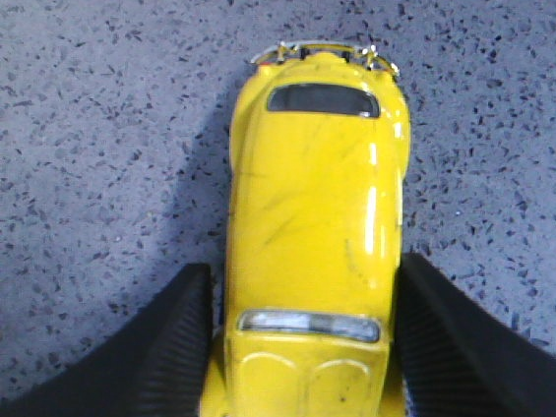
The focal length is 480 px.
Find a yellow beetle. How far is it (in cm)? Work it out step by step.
Position in the image: (320, 139)
Endpoints: (229, 231), (401, 235)
Apparent span = sqrt((401 - 229)**2 + (235 - 231)**2) = 172 px
Actual span ~ 3.9 cm
Distance from the camera = focal length * actual span / apparent span = 480 * 3.9 / 172 = 10.9 cm
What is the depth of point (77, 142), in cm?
15.3
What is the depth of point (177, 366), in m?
0.088
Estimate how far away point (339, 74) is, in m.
0.113
